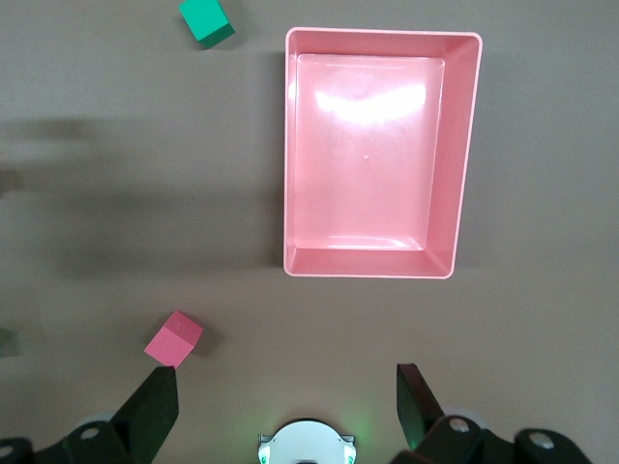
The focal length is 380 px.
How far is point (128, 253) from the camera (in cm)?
62.7
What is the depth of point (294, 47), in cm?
50.0
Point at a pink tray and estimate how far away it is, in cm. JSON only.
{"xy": [381, 101], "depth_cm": 56.2}
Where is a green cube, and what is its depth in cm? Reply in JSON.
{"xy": [205, 16], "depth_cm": 48.8}
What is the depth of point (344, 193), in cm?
60.1
